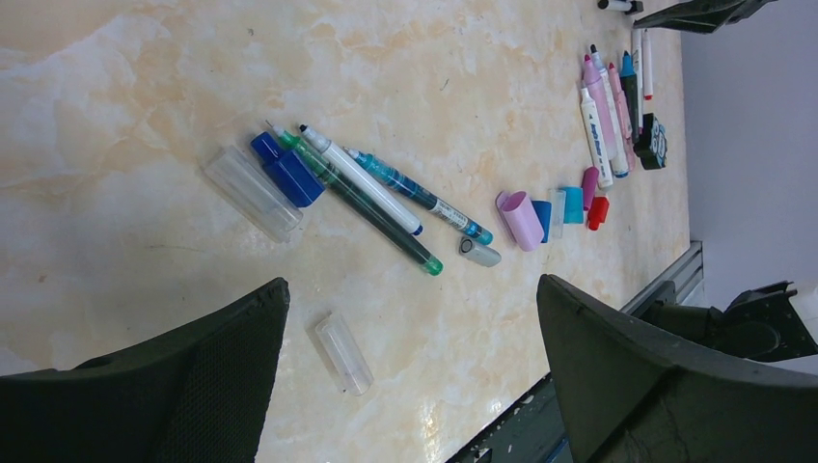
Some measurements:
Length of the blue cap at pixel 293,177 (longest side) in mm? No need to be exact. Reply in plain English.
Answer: The length of the blue cap at pixel 293,177 is about 33 mm.
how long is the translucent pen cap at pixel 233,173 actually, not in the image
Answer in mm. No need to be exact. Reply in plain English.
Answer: Measured along its longest side, the translucent pen cap at pixel 233,173 is about 40 mm.
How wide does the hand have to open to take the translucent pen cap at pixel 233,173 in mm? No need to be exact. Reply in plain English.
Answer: The width of the translucent pen cap at pixel 233,173 is 18 mm.
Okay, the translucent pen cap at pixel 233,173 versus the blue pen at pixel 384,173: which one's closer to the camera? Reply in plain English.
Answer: Comparing the translucent pen cap at pixel 233,173 with the blue pen at pixel 384,173, the nearer to the camera is the translucent pen cap.
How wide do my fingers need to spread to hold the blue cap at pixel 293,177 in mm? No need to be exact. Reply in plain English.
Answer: A grasp on the blue cap at pixel 293,177 requires a jaw opening of about 14 mm.
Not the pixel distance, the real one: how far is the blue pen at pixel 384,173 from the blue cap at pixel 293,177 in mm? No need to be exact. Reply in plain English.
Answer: The direct distance between the blue pen at pixel 384,173 and the blue cap at pixel 293,177 works out to 53 mm.
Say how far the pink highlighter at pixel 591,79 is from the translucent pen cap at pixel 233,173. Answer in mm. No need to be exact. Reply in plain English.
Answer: Measured point to point, the pink highlighter at pixel 591,79 and the translucent pen cap at pixel 233,173 are 344 mm apart.
